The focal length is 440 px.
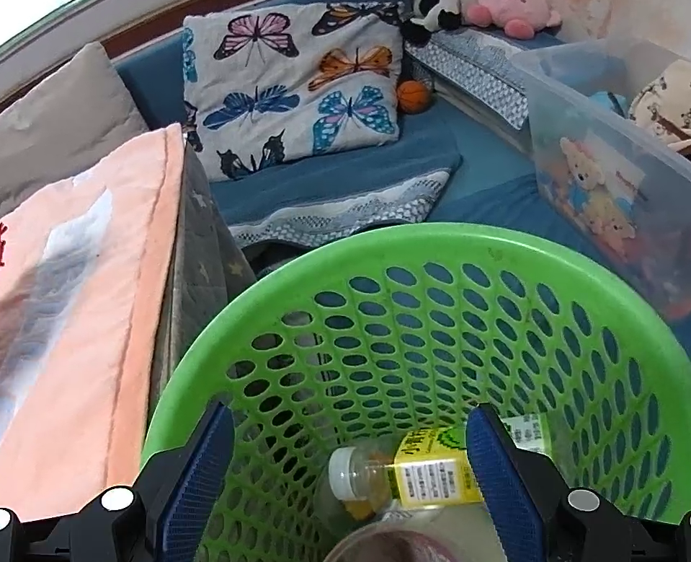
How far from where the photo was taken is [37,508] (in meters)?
0.183

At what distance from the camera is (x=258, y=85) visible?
3.410 feet

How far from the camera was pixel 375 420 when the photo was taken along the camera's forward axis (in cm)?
34.7

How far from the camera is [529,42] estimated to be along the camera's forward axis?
80.8 centimetres

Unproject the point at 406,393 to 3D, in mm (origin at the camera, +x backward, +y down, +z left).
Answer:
(-350, 91, -49)

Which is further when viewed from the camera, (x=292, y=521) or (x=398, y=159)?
(x=398, y=159)

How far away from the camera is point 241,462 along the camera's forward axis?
24.9 cm

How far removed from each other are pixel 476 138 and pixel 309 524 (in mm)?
850

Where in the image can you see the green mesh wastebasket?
(663, 350)

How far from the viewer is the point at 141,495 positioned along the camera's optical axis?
0.076 metres

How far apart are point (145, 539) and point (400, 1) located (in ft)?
4.381

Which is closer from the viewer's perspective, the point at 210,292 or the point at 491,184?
the point at 210,292

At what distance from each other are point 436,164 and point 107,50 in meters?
1.209

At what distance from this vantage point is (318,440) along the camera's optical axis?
0.314 metres

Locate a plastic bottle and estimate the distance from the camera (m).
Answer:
[404, 475], 0.258 m

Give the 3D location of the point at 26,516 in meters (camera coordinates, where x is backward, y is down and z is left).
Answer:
(-0.181, 0.134, 0.186)

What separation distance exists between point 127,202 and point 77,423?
0.256 metres

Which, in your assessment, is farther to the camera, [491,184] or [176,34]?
[176,34]

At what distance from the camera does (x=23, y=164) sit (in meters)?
0.998
